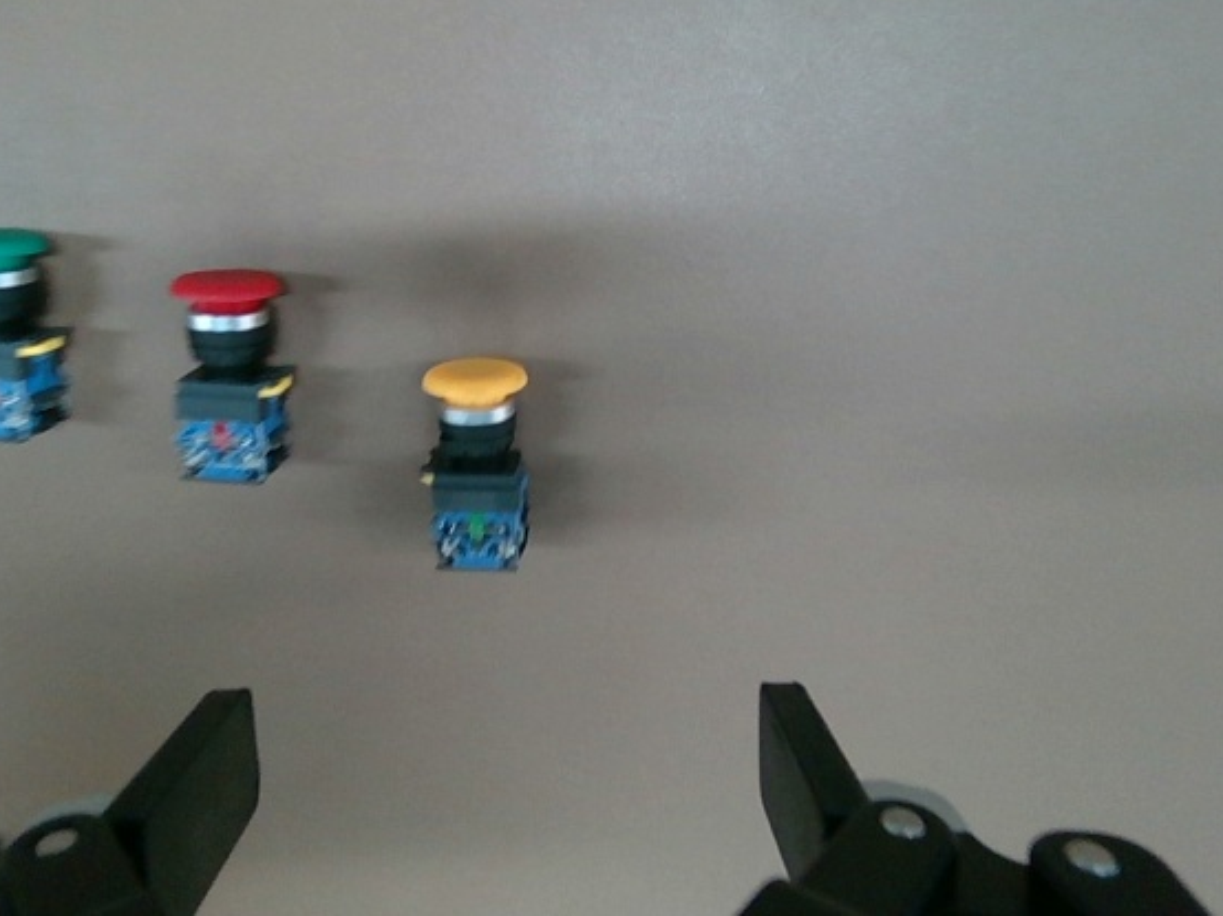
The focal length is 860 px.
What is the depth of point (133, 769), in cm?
39.6
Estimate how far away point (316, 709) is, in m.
0.385
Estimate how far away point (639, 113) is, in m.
0.318
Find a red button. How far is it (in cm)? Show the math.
Position in the image: (221, 292)
Edge pixels: (171, 292), (283, 292)
Span in pixels = 283 - 171 = 112 px
True span ~ 3.9 cm
Distance = focal length * true span / span in pixels = 860 * 3.9 / 112 = 29.9 cm
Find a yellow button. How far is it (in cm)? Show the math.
Position in the image: (477, 385)
Edge pixels: (422, 384), (526, 384)
Span in pixels = 526 - 422 = 104 px
True span ~ 3.9 cm
Distance = focal length * true span / span in pixels = 860 * 3.9 / 104 = 32.2 cm
